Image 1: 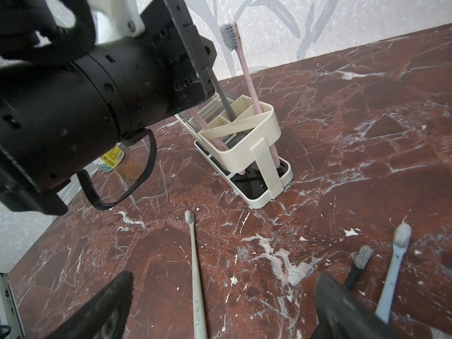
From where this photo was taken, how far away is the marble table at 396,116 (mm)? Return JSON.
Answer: {"value_mm": 274}
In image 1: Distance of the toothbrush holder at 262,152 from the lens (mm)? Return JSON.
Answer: {"value_mm": 222}
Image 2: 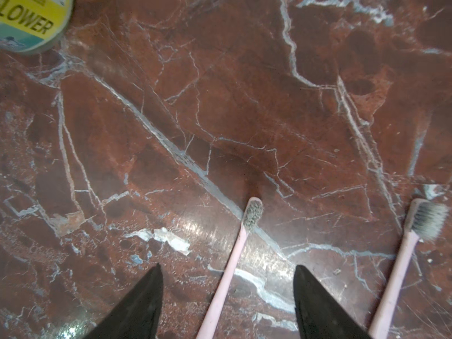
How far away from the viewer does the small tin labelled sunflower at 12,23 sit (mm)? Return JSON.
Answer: {"value_mm": 112}
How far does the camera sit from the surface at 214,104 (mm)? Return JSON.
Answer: {"value_mm": 129}
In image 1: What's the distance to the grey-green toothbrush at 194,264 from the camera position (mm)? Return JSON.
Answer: {"value_mm": 261}
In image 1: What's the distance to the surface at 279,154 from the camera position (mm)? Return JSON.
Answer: {"value_mm": 327}
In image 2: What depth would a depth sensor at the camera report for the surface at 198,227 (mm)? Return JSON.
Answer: {"value_mm": 148}
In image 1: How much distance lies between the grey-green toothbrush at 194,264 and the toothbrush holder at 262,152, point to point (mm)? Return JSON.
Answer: {"value_mm": 168}
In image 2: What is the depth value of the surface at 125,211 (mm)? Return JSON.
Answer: {"value_mm": 153}
